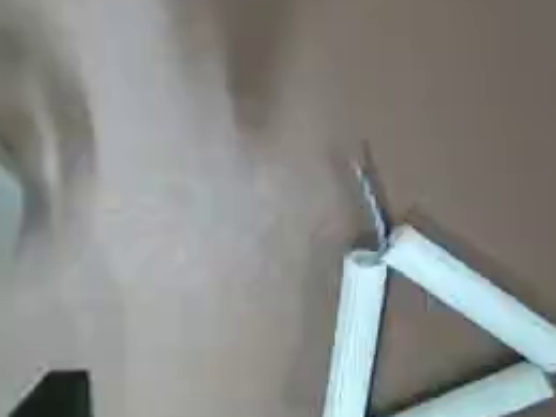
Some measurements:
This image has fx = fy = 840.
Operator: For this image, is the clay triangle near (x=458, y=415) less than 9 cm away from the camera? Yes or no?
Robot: No.
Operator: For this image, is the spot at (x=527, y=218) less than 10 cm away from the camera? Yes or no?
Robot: No.
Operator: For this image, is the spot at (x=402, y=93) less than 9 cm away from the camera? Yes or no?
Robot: No.
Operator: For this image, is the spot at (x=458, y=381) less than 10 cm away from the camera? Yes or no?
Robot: No.
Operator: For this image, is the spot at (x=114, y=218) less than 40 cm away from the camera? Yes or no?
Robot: Yes.
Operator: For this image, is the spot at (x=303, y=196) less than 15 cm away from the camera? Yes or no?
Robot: No.
